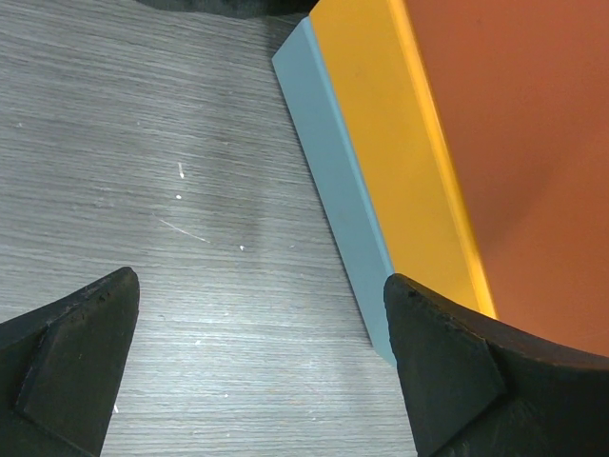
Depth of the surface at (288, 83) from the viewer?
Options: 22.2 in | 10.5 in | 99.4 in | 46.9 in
10.5 in
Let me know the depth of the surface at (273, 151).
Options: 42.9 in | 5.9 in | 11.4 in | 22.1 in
11.4 in
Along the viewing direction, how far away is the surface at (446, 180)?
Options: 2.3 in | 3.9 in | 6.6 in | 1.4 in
6.6 in
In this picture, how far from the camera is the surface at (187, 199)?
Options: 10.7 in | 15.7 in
10.7 in
